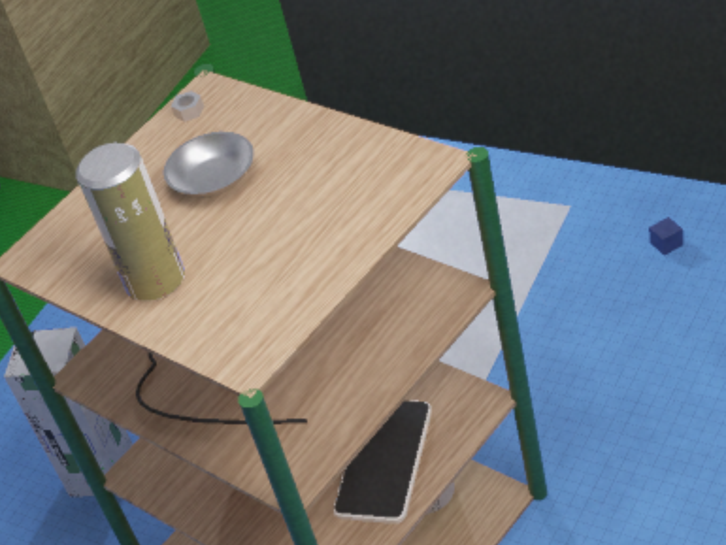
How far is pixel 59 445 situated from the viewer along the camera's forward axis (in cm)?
163.2

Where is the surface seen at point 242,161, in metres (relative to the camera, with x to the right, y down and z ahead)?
(-0.107, -0.099, 1.305)

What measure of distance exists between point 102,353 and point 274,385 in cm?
18.8

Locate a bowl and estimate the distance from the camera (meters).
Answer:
(208, 165), 1.317 meters

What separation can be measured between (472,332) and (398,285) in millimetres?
393

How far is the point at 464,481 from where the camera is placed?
1605mm

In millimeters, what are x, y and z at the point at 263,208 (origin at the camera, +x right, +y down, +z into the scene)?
(-86, -55, 1265)

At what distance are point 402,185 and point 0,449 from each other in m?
0.771

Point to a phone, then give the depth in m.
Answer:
[385,468], 1.427 m

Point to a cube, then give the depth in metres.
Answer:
[666,236], 1.781 metres

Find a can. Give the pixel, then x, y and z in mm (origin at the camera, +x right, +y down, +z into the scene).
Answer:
(131, 221), at (-181, -40, 1144)

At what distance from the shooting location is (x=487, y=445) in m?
1.642

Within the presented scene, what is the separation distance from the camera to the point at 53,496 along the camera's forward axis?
1707 millimetres

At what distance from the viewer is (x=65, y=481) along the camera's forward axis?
168.0 centimetres

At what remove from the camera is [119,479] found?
1491 mm

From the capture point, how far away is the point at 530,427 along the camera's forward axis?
149.4 cm

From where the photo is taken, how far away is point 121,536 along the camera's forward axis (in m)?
1.545
